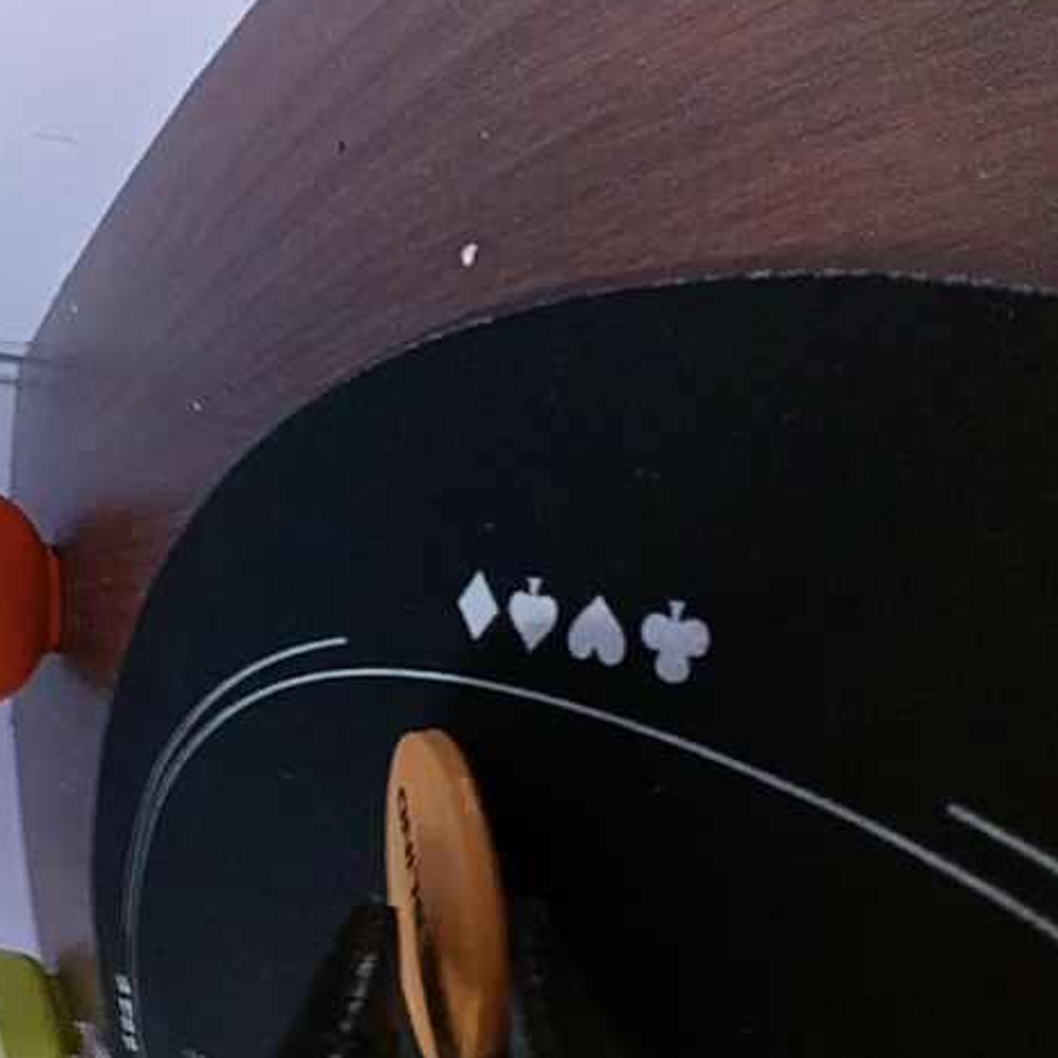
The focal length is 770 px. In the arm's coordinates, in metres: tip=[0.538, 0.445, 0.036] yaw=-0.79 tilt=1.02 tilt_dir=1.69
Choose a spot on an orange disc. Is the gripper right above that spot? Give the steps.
Orange disc: pixel (447, 893)
Where the gripper would land: (445, 931)
Error right in the image ≈ 0.006 m
Error up in the image ≈ 0.009 m
Image right, in the arm's axes = (cos(yaw), sin(yaw)) = (cos(-0.79), sin(-0.79)) = (0.704, -0.710)
Image up, in the arm's axes = (-sin(yaw), cos(yaw)) = (0.710, 0.704)
Move = error right × image right + error up × image up = 0.006 × (0.704, -0.710) + 0.009 × (0.710, 0.704) = (0.011, 0.002) m
New position = tip + move = (0.538, 0.445) + (0.011, 0.002) = (0.549, 0.447) m
Distance to move = √(0.011² + 0.002²) = 0.011 m
Lined up (within 0.02 m)? 0.011 < 0.02, so yes
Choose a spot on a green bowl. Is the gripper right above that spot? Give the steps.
Green bowl: pixel (30, 1029)
Where the gripper would land: (445, 931)
Error right in the image ≈ -0.382 m
Error up in the image ≈ -0.210 m
Image right, in the arm's axes = (cos(yaw), sin(yaw)) = (cos(-0.79), sin(-0.79)) = (0.704, -0.710)
Image up, in the arm's axes = (-sin(yaw), cos(yaw)) = (0.710, 0.704)
Move = error right × image right + error up × image up = -0.382 × (0.704, -0.710) + (-0.210) × (0.710, 0.704) = (-0.418, 0.123) m
New position = tip + move = (0.538, 0.445) + (-0.418, 0.123) = (0.120, 0.568) m
Distance to move = √((-0.418)² + 0.123²) = 0.436 m
Lined up (within 0.02 m)? 0.436 ≥ 0.02, so no
